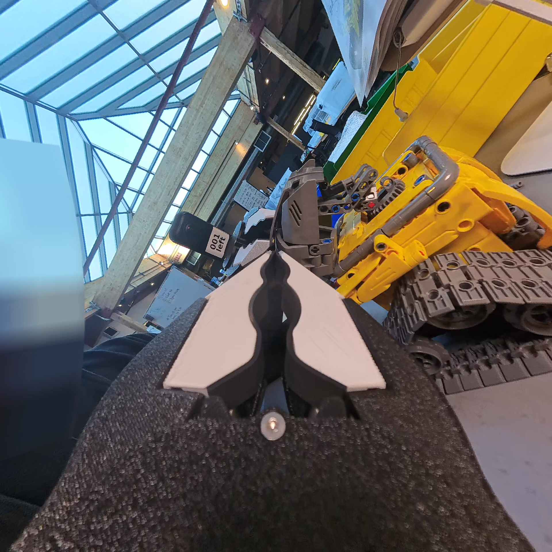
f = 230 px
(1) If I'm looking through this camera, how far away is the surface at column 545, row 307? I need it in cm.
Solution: 12.3 centimetres.
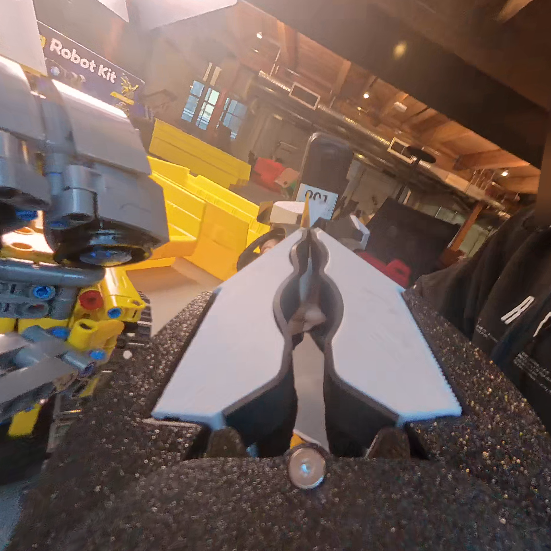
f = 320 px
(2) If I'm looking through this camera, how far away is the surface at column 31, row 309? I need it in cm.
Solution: 13.7 centimetres.
